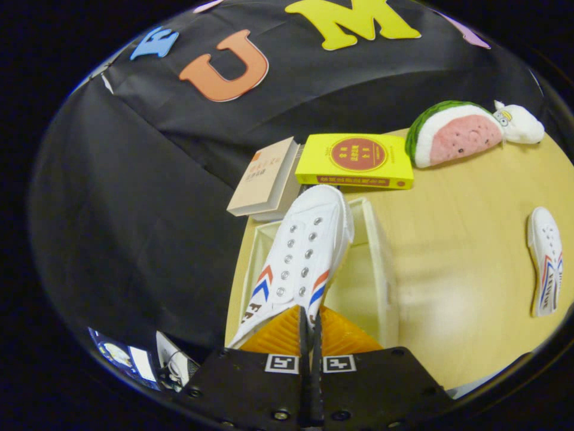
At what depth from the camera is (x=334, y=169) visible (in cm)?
40.2

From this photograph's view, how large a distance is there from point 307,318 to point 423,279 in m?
0.249

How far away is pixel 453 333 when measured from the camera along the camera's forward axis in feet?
0.493

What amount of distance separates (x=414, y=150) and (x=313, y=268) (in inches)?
15.64

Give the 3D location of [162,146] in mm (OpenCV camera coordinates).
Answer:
(-580, -351, 679)

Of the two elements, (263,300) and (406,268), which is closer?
(263,300)

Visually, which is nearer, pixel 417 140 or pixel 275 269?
pixel 275 269

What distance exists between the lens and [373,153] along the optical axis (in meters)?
0.392

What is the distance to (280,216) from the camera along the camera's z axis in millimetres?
472

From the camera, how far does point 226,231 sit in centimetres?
92.3

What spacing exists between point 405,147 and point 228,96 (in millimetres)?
602

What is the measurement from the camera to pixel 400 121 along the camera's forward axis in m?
0.485

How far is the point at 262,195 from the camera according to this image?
17.59 inches

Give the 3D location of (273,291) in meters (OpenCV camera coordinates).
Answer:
(-0.014, 0.076, 0.158)

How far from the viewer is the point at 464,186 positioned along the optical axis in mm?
277

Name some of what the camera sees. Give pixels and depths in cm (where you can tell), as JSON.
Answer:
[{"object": "table", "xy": [465, 287], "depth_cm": 18.5}, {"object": "white canvas shoe", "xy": [301, 257]}, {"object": "watermelon-slice plush", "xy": [453, 134], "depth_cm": 25.3}, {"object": "yellow book", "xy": [357, 160], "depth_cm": 39.6}, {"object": "open white storage box", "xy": [378, 269], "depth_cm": 17.3}, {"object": "beige book", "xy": [265, 178], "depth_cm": 48.7}]

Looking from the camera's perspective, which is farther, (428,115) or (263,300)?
(428,115)

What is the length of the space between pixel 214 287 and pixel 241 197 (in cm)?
60.4
